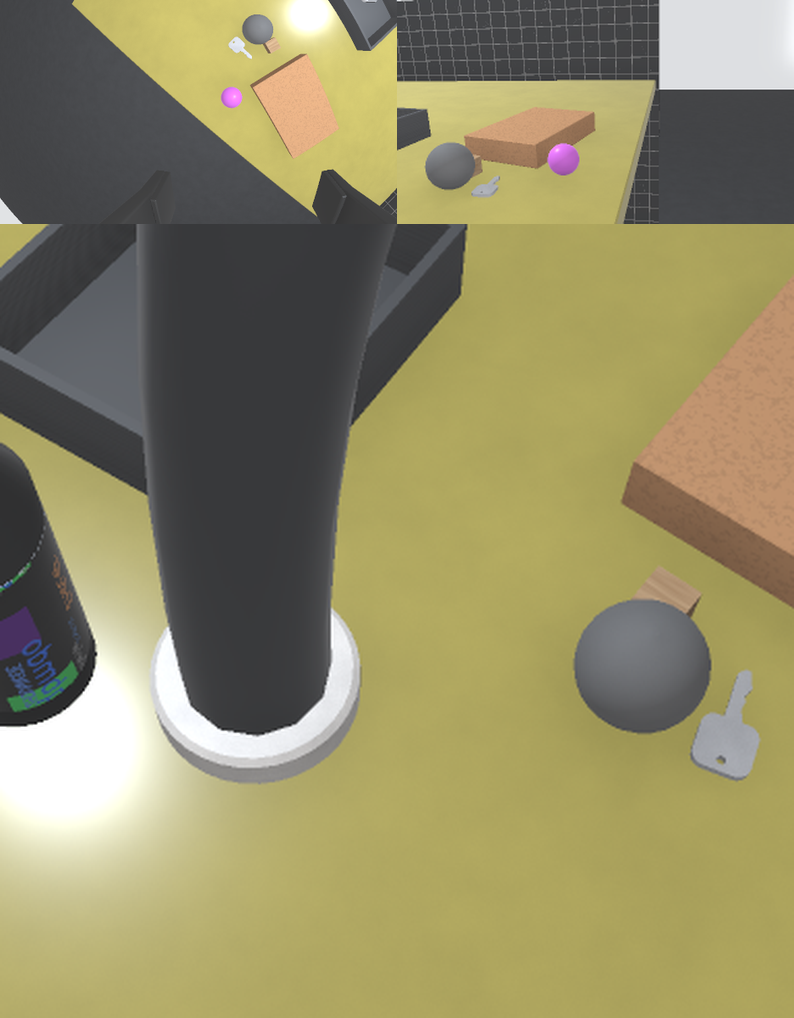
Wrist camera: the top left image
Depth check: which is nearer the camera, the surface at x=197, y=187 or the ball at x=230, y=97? The ball at x=230, y=97.
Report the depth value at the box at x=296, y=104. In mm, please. 338 millimeters.
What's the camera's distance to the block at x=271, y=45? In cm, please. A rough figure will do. 32 centimeters.
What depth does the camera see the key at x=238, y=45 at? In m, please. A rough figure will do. 0.35 meters.
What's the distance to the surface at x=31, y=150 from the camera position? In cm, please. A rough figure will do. 153 centimeters.
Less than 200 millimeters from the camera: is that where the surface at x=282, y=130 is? No.
